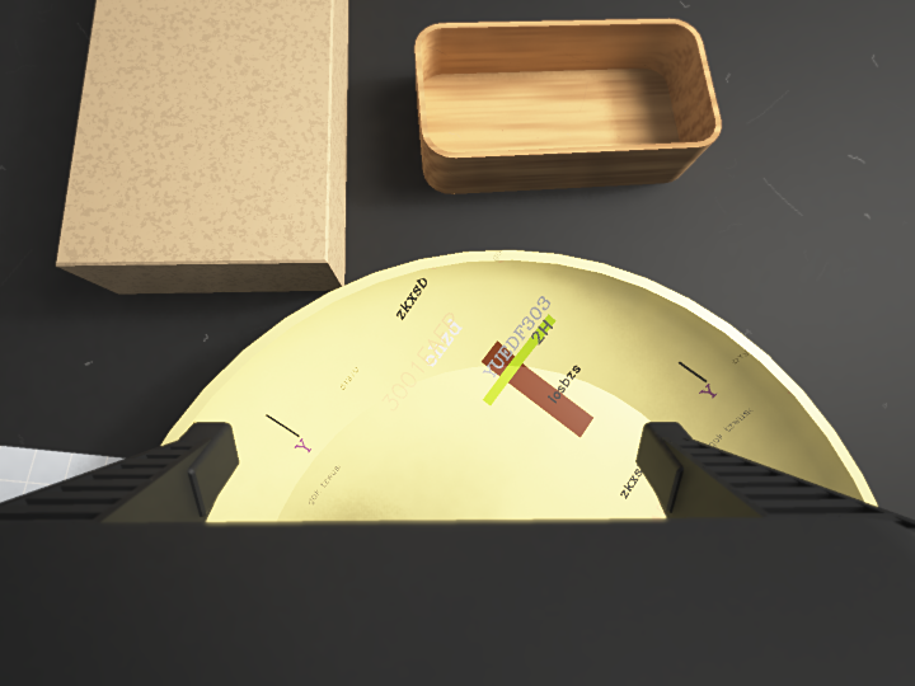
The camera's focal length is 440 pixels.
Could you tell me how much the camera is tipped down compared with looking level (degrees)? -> 78
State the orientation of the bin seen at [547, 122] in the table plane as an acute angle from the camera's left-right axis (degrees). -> 5
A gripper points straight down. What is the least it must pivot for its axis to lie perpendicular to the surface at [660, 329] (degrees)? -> 40
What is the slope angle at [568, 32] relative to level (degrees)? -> 89
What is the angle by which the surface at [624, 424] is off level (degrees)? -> 0
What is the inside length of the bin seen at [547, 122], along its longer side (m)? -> 0.111
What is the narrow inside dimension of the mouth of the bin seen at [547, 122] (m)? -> 0.054
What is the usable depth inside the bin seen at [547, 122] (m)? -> 0.022
